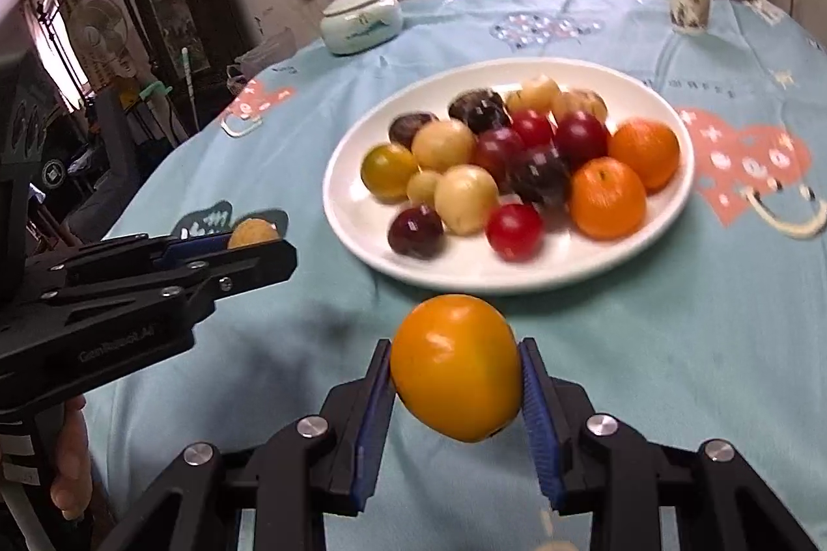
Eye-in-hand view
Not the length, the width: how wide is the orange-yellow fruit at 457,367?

36 mm or so.

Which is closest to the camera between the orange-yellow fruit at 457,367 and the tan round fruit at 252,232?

The orange-yellow fruit, it seems.

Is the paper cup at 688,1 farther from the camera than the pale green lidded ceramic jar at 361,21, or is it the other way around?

I'd go with the pale green lidded ceramic jar.

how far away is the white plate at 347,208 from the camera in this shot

260 mm.

